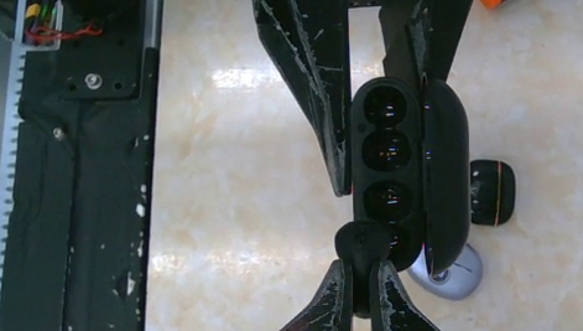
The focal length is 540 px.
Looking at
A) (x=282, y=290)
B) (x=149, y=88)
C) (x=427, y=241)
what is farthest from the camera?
(x=149, y=88)

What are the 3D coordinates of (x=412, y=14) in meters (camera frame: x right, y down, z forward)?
(0.042, -0.052, 0.184)

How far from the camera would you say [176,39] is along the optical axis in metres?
0.507

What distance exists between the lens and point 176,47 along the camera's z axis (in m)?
0.505

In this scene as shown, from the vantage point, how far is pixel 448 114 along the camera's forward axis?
165 millimetres

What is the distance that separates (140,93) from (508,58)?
322 millimetres

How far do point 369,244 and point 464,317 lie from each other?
30.8 centimetres

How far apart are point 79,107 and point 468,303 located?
1.220 feet

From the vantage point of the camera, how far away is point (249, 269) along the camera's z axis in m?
0.449

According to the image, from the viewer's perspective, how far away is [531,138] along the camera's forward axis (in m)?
0.428

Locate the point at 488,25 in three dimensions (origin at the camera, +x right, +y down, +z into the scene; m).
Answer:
(0.173, -0.124, 0.457)

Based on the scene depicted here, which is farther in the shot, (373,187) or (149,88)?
(149,88)

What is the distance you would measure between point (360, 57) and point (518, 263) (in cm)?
22.1

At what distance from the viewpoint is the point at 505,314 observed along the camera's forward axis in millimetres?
402

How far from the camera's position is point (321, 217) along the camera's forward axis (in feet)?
1.468

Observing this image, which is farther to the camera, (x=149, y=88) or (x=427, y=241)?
(x=149, y=88)

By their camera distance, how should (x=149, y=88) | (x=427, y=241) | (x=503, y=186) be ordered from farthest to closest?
(x=149, y=88) > (x=503, y=186) > (x=427, y=241)

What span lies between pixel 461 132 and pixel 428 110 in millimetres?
13

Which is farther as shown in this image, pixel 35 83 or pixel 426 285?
pixel 35 83

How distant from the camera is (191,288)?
0.455 m

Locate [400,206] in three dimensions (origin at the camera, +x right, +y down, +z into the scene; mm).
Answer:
(37, 14, 175)

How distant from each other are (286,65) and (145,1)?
344 mm

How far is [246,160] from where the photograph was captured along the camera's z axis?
18.52 inches
